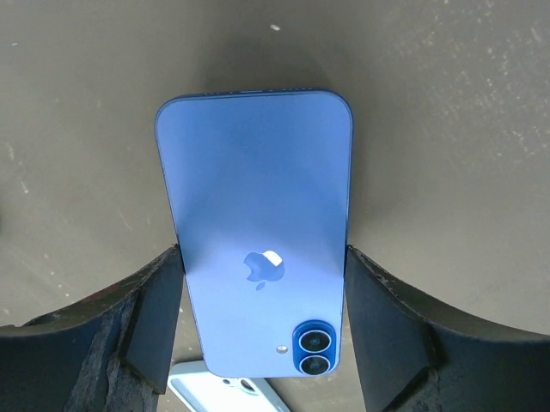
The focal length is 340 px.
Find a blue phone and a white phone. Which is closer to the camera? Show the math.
Blue phone: pixel (256, 162), depth ≈ 12.3 cm
White phone: pixel (204, 392), depth ≈ 26.5 cm
Depths: 12.3 < 26.5
Closer to the camera: blue phone
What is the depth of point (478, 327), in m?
0.069
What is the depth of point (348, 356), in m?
0.209
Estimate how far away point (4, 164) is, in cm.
18.6
